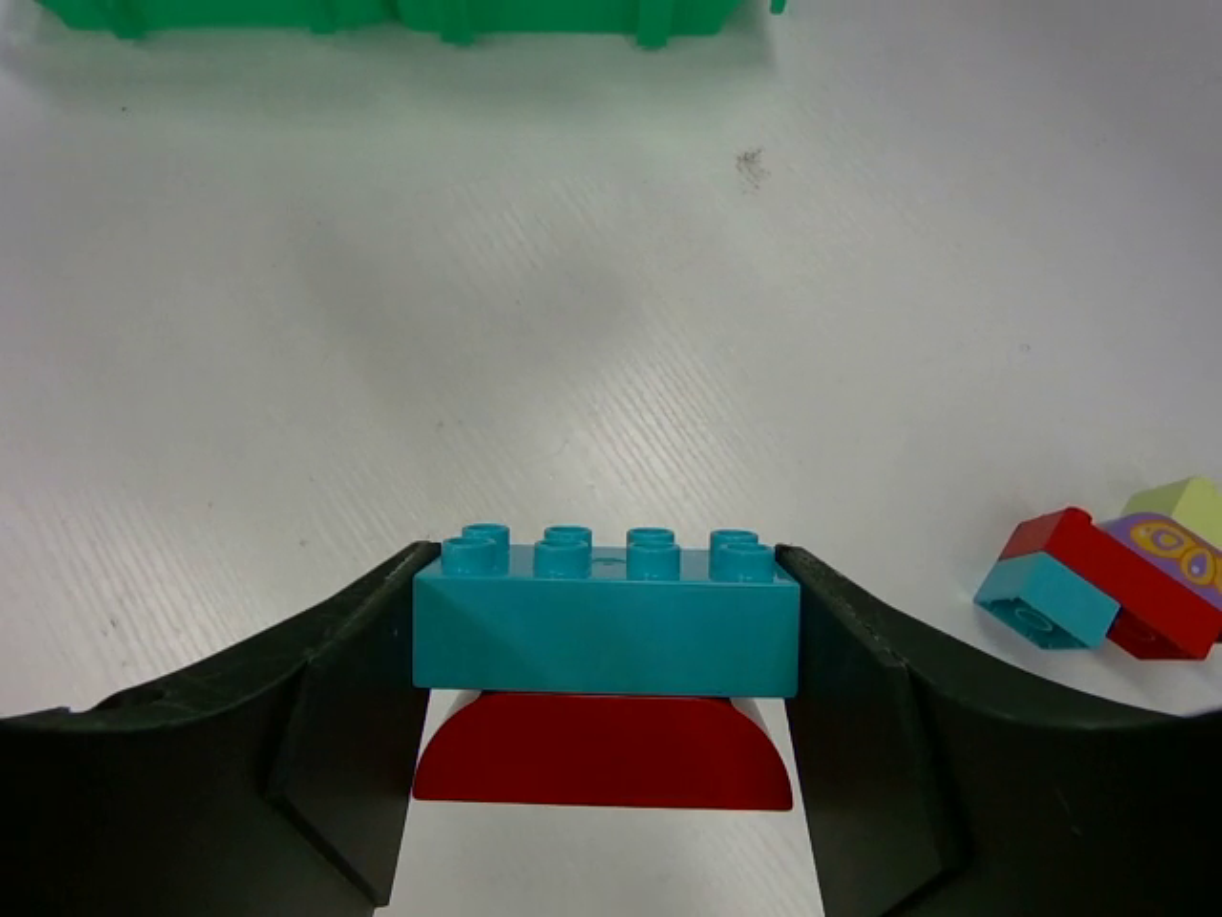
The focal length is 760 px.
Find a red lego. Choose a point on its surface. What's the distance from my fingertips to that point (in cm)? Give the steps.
Where the fingertips would meet: pixel (604, 561), depth ≈ 14.9 cm
Red lego: pixel (545, 749), depth ≈ 12.2 cm
Ahead = object depth − fingertip depth = 12.2 − 14.9 = -2.7 cm
Right of the fingertips ≈ -1.0 cm
Down from the fingertips ≈ 2.7 cm
Distance = √(ahead² + right² + down²) = √((-2.7)² + (-1.0)² + 2.7²) = 3.9 cm
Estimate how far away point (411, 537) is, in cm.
28.5
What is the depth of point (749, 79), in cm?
34.3
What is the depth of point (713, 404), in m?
0.30
